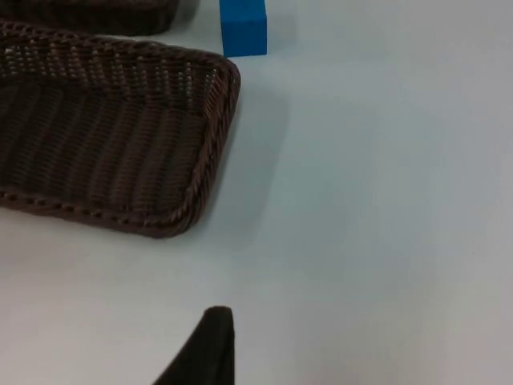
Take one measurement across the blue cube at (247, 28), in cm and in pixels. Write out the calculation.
Real size ≈ 4.7 cm
Opposite edges: (221, 28), (266, 28)
Size in pixels = 266 - 221 = 45 px
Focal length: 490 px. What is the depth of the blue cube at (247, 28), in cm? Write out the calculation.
Distance from the camera = focal length * real size / size in pixels = 490 * 4.7 / 45 = 51.2 cm
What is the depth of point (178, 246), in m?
0.436
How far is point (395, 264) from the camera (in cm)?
42.5
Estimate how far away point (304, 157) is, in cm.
48.2
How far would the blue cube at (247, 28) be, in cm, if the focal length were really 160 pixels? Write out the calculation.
Distance from the camera = focal length * real size / size in pixels = 160 * 4.7 / 45 = 16.7 cm
